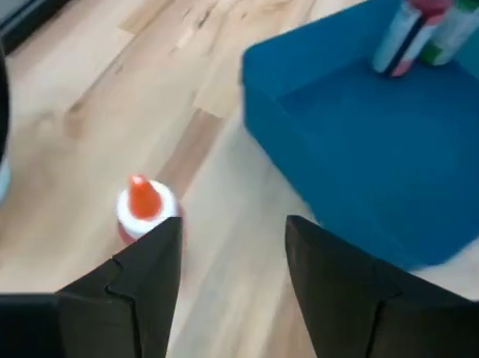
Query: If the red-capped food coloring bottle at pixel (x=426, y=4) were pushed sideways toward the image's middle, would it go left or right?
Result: Left
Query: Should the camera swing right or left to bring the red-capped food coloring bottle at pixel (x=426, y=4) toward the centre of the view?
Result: Right
